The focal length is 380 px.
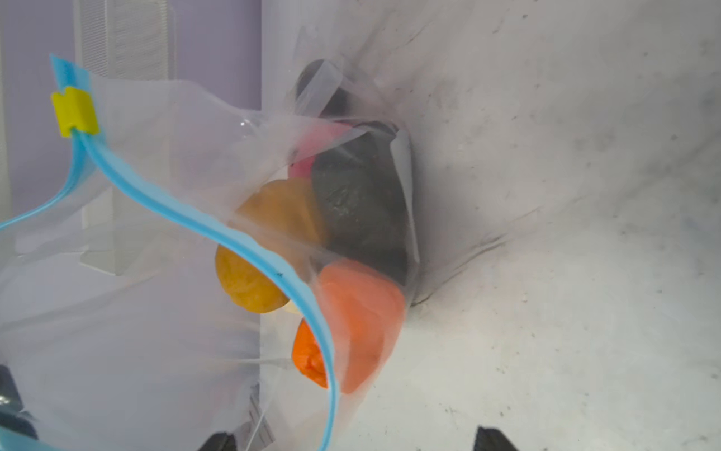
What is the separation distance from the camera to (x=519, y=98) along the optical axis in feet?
0.597

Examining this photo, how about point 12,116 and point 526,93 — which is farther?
point 12,116

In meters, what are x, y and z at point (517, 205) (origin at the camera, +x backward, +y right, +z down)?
(-0.183, 0.075, -0.009)

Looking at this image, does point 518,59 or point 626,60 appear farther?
point 518,59

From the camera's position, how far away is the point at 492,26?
19.5 cm

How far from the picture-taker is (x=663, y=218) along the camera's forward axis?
133mm

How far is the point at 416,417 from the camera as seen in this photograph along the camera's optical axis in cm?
25.2

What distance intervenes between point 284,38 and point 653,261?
45.5 cm

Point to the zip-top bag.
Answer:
(113,343)

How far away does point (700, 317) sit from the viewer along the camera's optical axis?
12.4 cm

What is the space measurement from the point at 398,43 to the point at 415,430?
0.814 ft

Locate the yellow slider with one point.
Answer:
(74, 111)

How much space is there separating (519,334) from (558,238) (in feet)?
0.158

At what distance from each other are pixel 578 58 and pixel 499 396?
5.93 inches

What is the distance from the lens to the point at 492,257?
19.6 cm

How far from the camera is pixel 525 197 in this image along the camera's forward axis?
0.179 m

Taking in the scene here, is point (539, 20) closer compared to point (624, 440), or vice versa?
point (624, 440)

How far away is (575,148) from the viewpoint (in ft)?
0.521

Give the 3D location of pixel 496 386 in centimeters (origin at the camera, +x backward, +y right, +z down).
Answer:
(-19.4, 6.9, 7.8)
